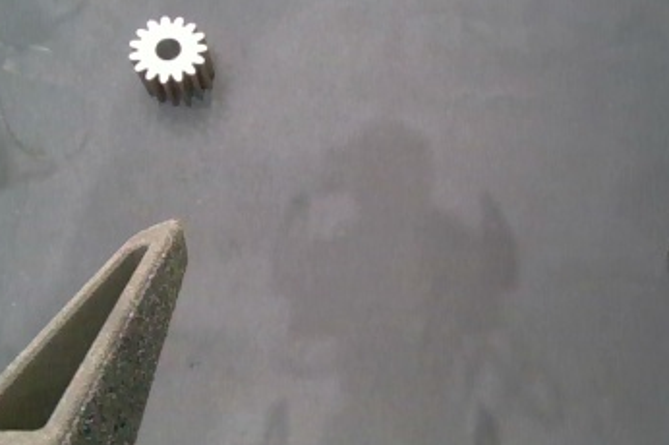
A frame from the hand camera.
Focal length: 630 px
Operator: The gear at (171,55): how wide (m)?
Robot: About 0.042 m, judging by the image.
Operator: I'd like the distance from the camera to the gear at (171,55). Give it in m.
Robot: 0.355 m from the camera.
